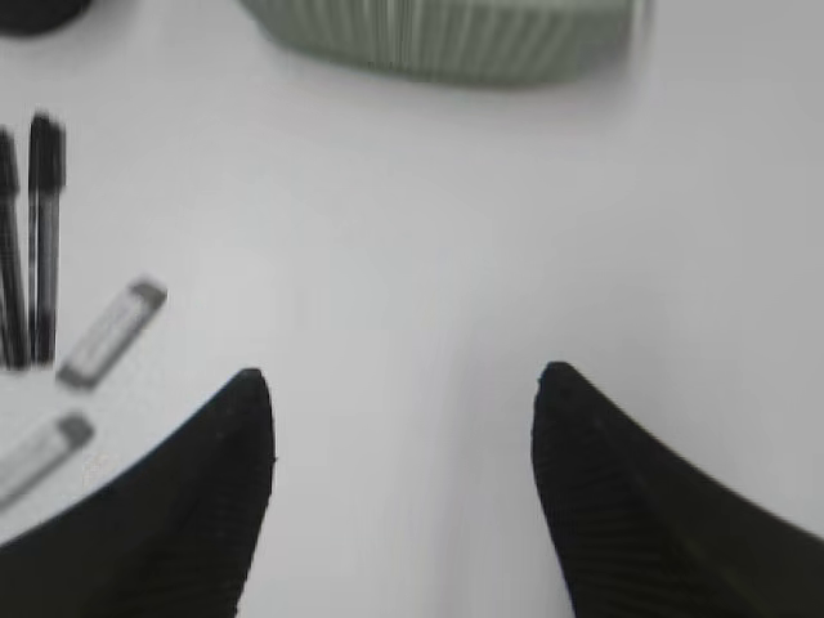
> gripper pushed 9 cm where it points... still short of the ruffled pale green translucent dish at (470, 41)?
yes
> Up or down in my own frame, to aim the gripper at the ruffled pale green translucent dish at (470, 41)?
up
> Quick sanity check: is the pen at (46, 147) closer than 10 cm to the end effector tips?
no
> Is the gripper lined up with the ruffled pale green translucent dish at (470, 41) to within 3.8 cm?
no
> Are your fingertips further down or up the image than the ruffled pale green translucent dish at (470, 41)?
down
